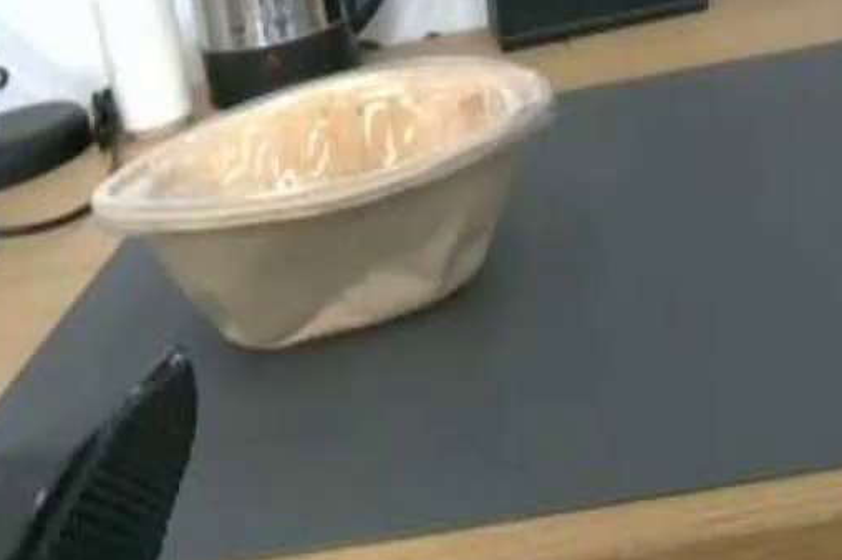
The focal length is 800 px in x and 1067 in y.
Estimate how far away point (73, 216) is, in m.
0.582
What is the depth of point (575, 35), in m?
0.735
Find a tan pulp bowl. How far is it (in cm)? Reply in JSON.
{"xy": [333, 206], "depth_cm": 30.2}
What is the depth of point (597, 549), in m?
0.236
